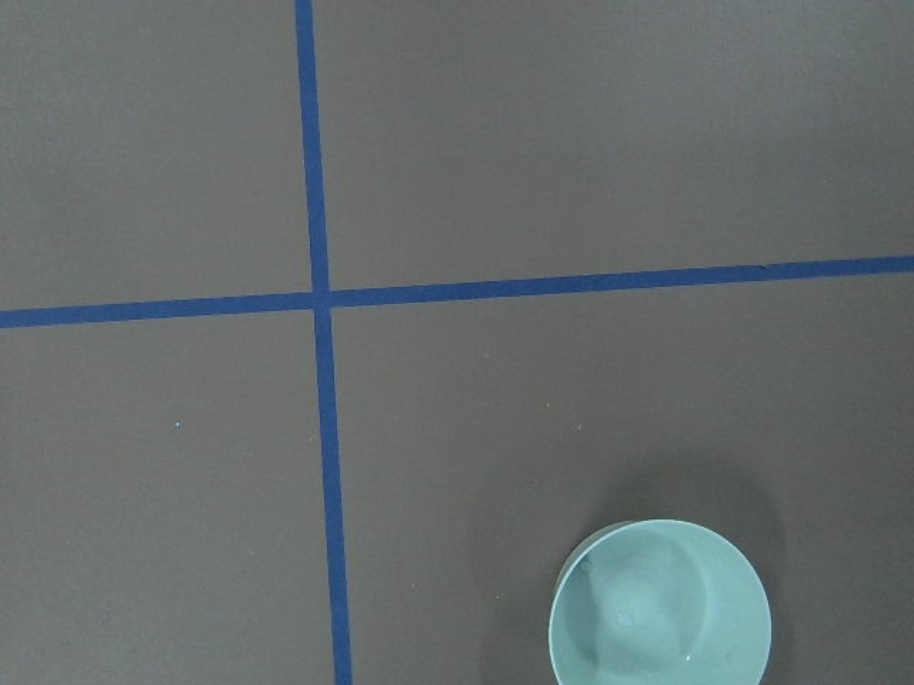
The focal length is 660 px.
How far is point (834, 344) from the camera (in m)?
0.410
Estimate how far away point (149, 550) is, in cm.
38.4
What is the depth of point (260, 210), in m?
0.392
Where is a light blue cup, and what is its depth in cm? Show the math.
Position in the image: (659, 602)
Edges: (553, 602), (767, 602)
Size in pixels = 767 - 553 = 214 px
Actual size: about 11.9 cm
Depth = focal length * actual size / size in pixels = 660 * 11.9 / 214 = 36.7 cm
